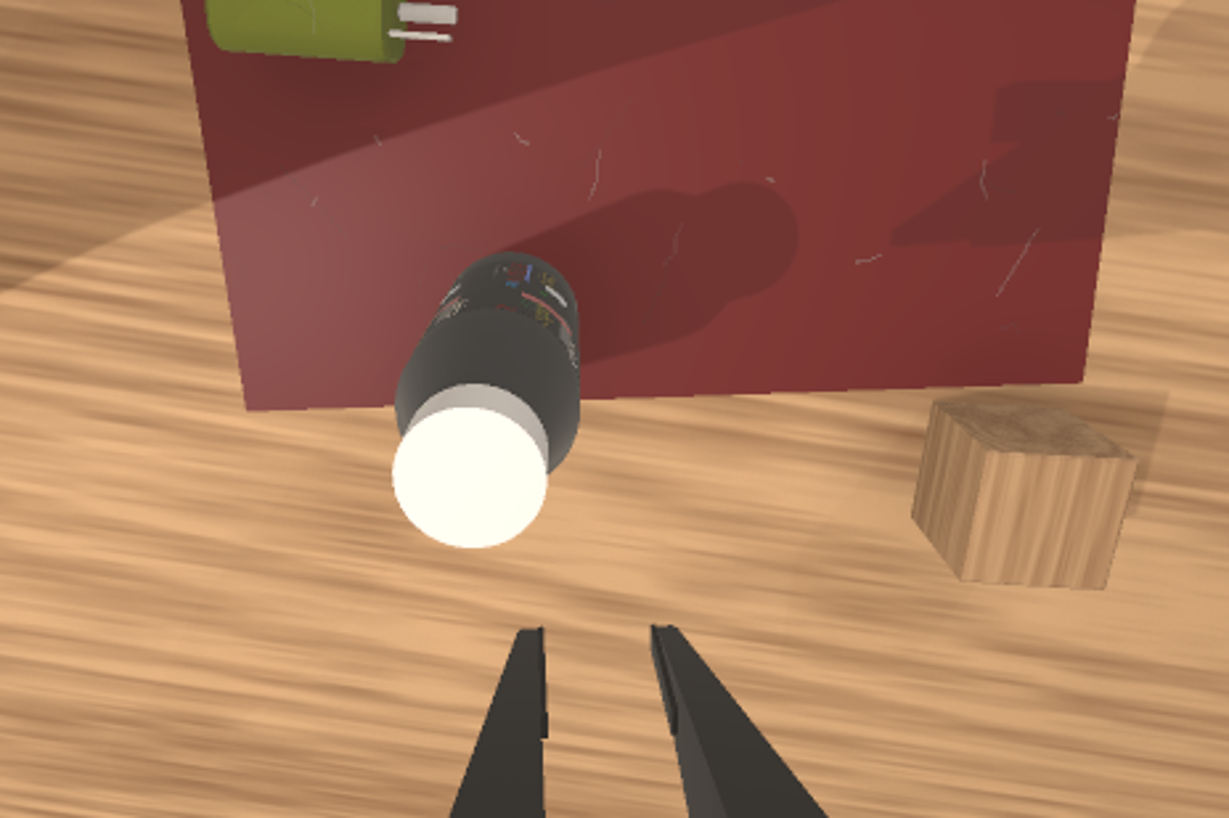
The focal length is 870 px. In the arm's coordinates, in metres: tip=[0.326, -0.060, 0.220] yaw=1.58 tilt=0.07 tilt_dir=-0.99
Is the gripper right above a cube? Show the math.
Cube: at (1021, 496)
Where the gripper would land: (584, 341)
Offset right in the picture: about 0.123 m
Offset up in the picture: about -0.033 m
Picture right, in the arm's axes = (cos(yaw), sin(yaw)) = (cos(1.58), sin(1.58)) = (-0.009, 1.000)
Picture up, in the arm's axes = (-sin(yaw), cos(yaw)) = (-1.000, -0.009)
Move = offset right * picture right + offset up * picture up = 0.123 * (-0.009, 1.000) + (-0.033) * (-1.000, -0.009) = (0.032, 0.123) m
Target = tip + move = (0.326, -0.060) + (0.032, 0.123) = (0.358, 0.063) m
Distance to move = sqrt(0.032^2 + 0.123^2) = 0.127 m
Lined up (within 0.02 m)? 0.127 >= 0.02, so no
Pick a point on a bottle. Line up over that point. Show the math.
Bottle: at (488, 403)
Where the gripper would land: (584, 341)
Offset right in the picture: about -0.020 m
Offset up in the picture: about 0.022 m (measured parallel to the ground, though from here the point appears below the landing spot)
Picture right, in the arm's axes = (cos(yaw), sin(yaw)) = (cos(1.58), sin(1.58)) = (-0.009, 1.000)
Picture up, in the arm's axes = (-sin(yaw), cos(yaw)) = (-1.000, -0.009)
Move = offset right * picture right + offset up * picture up = -0.020 * (-0.009, 1.000) + 0.022 * (-1.000, -0.009) = (-0.022, -0.020) m
Target = tip + move = (0.326, -0.060) + (-0.022, -0.020) = (0.304, -0.080) m
Distance to move = sqrt((-0.022)^2 + (-0.020)^2) = 0.030 m
Lined up to begin with (within 0.02 m)? 0.030 >= 0.02, so no
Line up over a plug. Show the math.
Plug: at (313, 1)
Where the gripper would land: (584, 341)
Offset right in the picture: about -0.069 m
Offset up in the picture: about 0.102 m
Picture right, in the arm's axes = (cos(yaw), sin(yaw)) = (cos(1.58), sin(1.58)) = (-0.009, 1.000)
Picture up, in the arm's axes = (-sin(yaw), cos(yaw)) = (-1.000, -0.009)
Move = offset right * picture right + offset up * picture up = -0.069 * (-0.009, 1.000) + 0.102 * (-1.000, -0.009) = (-0.101, -0.070) m
Target = tip + move = (0.326, -0.060) + (-0.101, -0.070) = (0.225, -0.130) m
Distance to move = sqrt((-0.101)^2 + (-0.070)^2) = 0.123 m
Lined up to begin with (within 0.02 m)? 0.123 >= 0.02, so no
